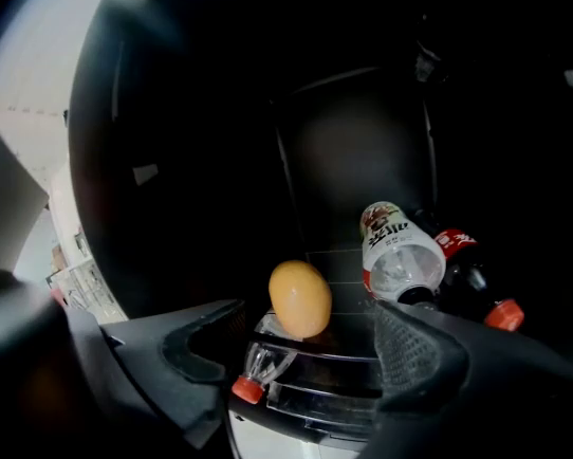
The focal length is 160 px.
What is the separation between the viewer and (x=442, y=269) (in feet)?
0.36

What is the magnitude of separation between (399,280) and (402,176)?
214 mm

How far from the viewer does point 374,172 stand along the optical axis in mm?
260

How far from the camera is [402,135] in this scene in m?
0.21

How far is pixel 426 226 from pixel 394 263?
0.15 m

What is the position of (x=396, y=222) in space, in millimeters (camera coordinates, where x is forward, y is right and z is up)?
(158, 126, 7)

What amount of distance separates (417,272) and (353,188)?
0.21 metres

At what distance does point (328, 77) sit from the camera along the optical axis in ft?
0.73

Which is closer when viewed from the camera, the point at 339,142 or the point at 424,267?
the point at 424,267

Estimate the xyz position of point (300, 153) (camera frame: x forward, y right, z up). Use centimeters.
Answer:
(31.0, 2.7, 15.6)

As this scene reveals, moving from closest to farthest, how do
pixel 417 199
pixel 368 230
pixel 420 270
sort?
1. pixel 420 270
2. pixel 368 230
3. pixel 417 199

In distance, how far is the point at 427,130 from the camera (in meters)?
0.18

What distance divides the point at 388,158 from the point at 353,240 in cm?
18.1

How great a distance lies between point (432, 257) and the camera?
0.374 ft

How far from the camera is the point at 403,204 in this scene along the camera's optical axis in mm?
255

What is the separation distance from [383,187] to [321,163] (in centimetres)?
12.9

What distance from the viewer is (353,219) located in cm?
31.1

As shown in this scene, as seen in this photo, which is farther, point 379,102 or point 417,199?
point 417,199

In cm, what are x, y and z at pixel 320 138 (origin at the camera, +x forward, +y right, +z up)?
(27.9, 6.4, 17.8)

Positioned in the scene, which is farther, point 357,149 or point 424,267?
point 357,149

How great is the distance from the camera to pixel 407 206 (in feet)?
0.82

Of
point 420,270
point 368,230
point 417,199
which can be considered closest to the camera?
point 420,270

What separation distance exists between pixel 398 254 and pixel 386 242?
0.02m
